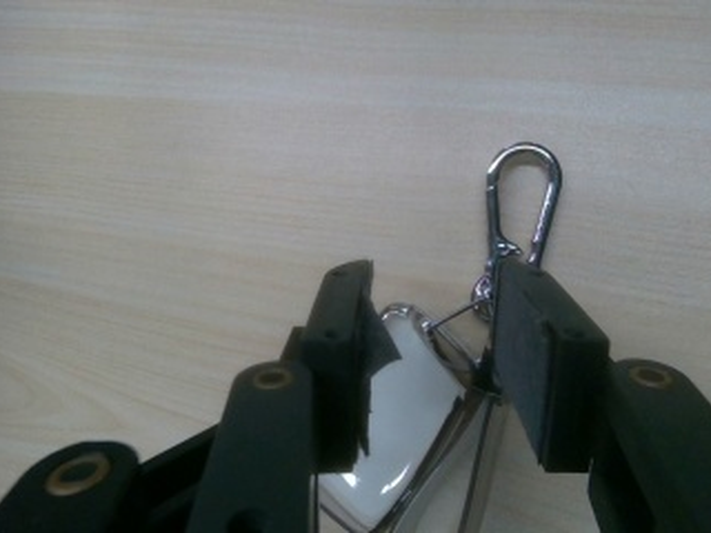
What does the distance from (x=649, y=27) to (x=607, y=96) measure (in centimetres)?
2.1

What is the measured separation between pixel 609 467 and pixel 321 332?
0.153 ft

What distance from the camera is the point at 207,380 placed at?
17.9 centimetres

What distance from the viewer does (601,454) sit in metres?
0.07

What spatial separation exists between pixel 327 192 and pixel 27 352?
147 millimetres

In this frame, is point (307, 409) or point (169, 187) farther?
point (169, 187)

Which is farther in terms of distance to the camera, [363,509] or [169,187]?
[169,187]

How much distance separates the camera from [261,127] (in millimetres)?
171

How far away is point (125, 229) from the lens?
191 millimetres

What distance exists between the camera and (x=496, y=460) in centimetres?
14.4

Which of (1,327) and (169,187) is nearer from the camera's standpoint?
(169,187)

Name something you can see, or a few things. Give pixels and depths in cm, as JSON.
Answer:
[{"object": "snap clip", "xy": [496, 209], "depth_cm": 14.2}]

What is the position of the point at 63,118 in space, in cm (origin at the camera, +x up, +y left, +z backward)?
(6.0, 11.8, -20.2)

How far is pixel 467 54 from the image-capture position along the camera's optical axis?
0.483 ft

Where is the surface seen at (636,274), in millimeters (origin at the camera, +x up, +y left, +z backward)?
(-2, -80, -132)

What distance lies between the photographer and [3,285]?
8.33 inches

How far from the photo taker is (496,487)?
145 mm

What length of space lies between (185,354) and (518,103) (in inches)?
5.66
